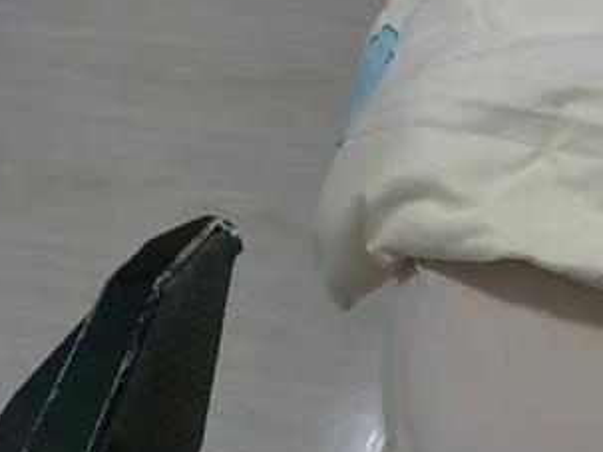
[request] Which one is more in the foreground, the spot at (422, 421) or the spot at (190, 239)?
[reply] the spot at (190, 239)
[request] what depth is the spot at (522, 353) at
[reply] 41.7 centimeters
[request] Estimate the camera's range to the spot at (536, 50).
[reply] 45.5 centimeters
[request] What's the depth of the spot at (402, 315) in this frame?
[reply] 46.4 centimeters
